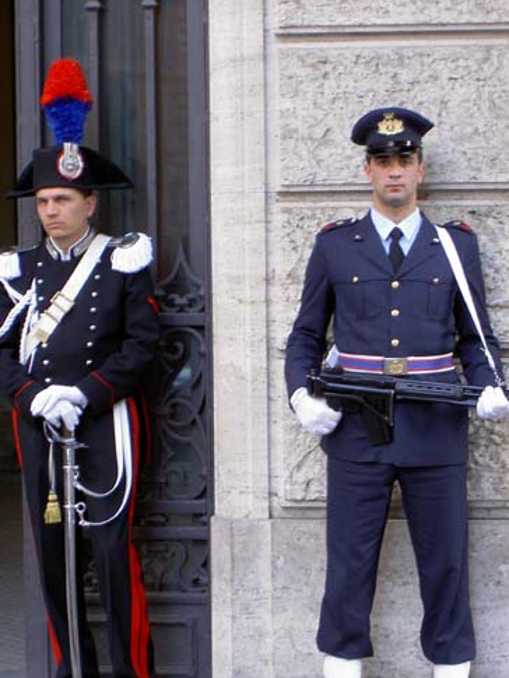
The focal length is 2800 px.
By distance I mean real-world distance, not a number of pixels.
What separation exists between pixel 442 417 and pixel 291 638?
1178 millimetres

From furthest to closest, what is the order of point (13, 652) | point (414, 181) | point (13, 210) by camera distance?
point (13, 210), point (13, 652), point (414, 181)

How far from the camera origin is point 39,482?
1025 cm

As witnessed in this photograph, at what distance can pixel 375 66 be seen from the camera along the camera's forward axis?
10107 millimetres

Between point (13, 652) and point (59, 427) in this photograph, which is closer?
point (59, 427)

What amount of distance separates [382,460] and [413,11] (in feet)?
5.60

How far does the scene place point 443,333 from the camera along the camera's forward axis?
9.57m

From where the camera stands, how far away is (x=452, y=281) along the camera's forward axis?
9589 mm

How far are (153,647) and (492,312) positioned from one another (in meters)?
1.90

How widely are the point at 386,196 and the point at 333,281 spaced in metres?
0.35

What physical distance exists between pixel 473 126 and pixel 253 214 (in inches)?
33.8

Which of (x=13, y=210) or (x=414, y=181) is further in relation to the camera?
(x=13, y=210)

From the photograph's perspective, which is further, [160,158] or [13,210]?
[13,210]

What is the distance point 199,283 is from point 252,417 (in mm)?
764

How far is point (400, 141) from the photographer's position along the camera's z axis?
9.43 metres

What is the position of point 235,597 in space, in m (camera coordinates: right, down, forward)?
(-0.07, 0.95, 10.25)

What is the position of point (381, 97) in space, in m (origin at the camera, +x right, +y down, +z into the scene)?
(0.46, -0.87, 10.11)

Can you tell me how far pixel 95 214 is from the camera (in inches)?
432

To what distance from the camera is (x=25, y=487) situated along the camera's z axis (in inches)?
408

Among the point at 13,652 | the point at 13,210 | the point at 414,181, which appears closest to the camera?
the point at 414,181

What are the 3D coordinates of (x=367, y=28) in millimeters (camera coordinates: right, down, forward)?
(405, -1116, 10086)

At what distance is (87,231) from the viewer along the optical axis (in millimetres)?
10416

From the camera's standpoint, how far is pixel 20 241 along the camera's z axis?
36.0ft
